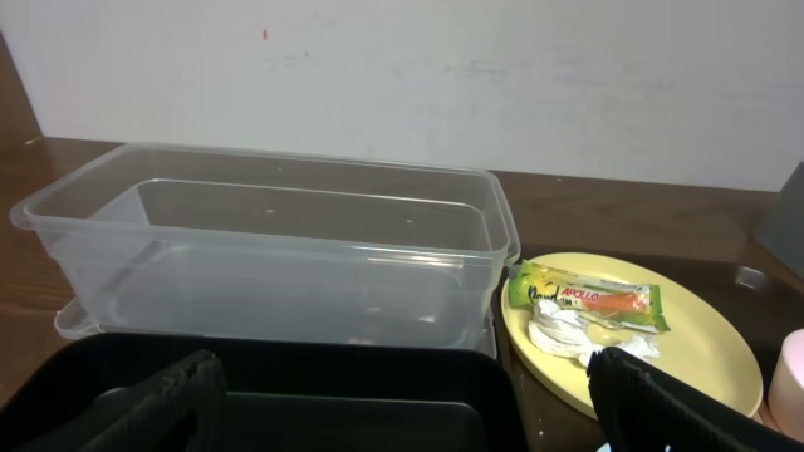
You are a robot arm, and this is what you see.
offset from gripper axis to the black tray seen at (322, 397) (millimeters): left: 54, then down: 146
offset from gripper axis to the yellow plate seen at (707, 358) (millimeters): right: 236, then down: 158
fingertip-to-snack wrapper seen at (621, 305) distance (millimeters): 314
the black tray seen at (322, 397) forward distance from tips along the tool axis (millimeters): 119
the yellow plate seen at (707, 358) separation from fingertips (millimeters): 329
